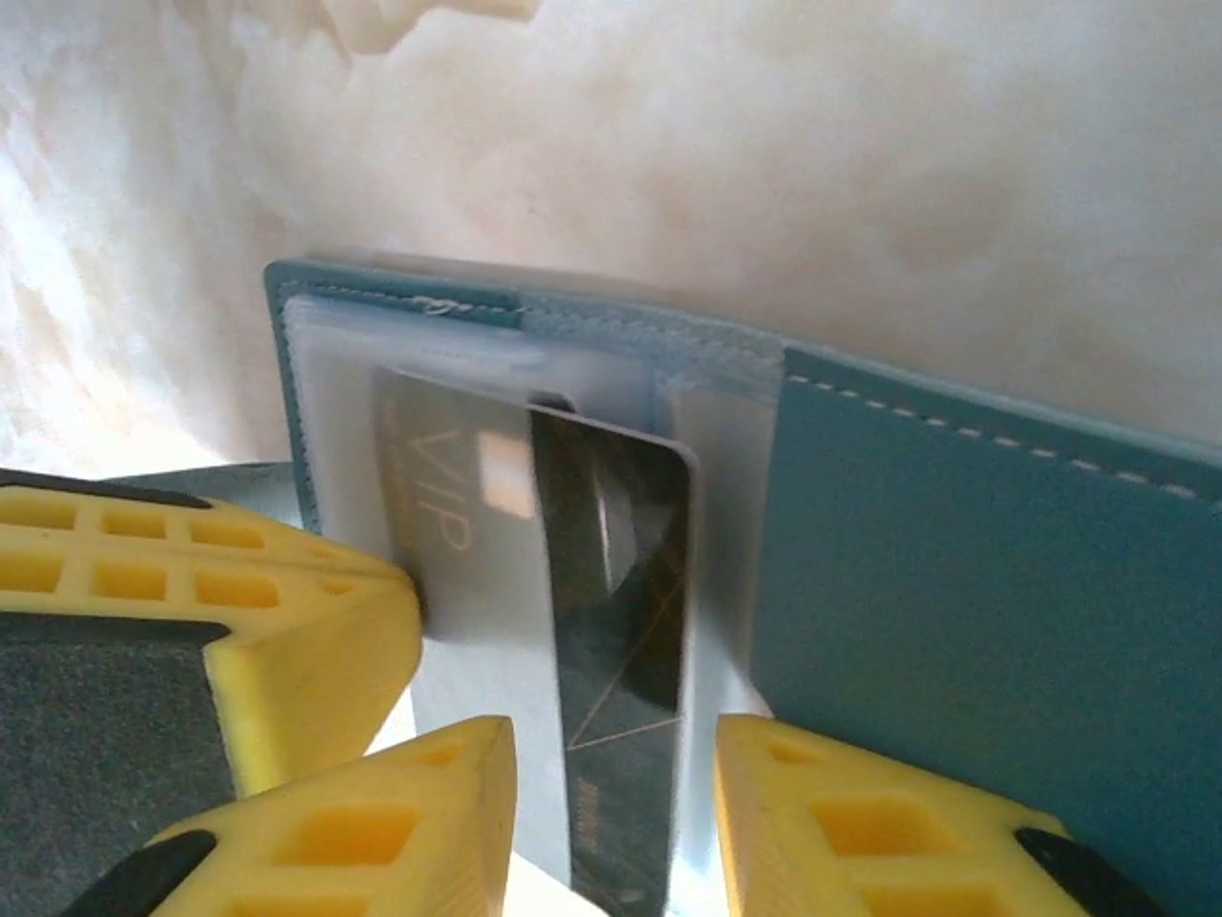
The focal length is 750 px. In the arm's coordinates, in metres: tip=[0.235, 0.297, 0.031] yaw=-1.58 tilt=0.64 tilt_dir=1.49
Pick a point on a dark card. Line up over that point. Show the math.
Dark card: pixel (611, 554)
Spot straight below the gripper: (654, 712)
Offset right in the image ≈ -0.007 m
Offset up in the image ≈ 0.022 m
Image right, in the arm's axes = (cos(yaw), sin(yaw)) = (cos(-1.58), sin(-1.58)) = (-0.009, -1.000)
Image up, in the arm's axes = (-sin(yaw), cos(yaw)) = (1.000, -0.009)
Move = offset right · image right + offset up · image up = -0.007 · (-0.009, -1.000) + 0.022 · (1.000, -0.009) = (0.022, 0.007) m
New position = tip + move = (0.235, 0.297) + (0.022, 0.007) = (0.257, 0.304) m
Distance to move = √(0.022² + 0.007²) = 0.023 m
Lined up before moving (within 0.02 m)? 0.023 ≥ 0.02, so no
